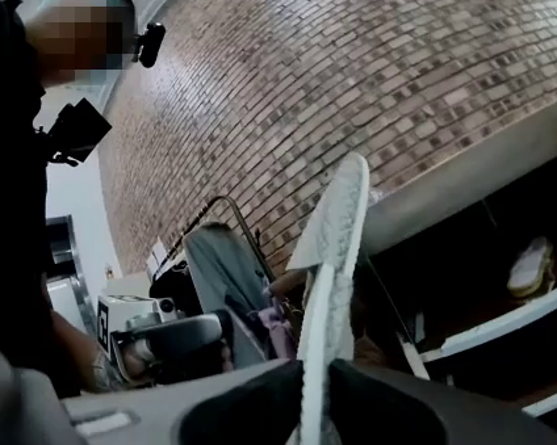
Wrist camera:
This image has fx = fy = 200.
Find the distance between the surface at column 137, row 293 and the camera. 1736 mm
What's the range from the camera to the surface at column 407, row 143? 659 mm
Which is at a greater distance from the camera, the surface at column 185, row 218 or the surface at column 296, row 209? the surface at column 185, row 218
Give me the range from the camera to the surface at column 283, row 353. 554 mm
So how far away from us is the surface at column 210, row 242 in this picture? 756 mm
Find the distance between the surface at column 251, row 276 and the camera. 843 mm
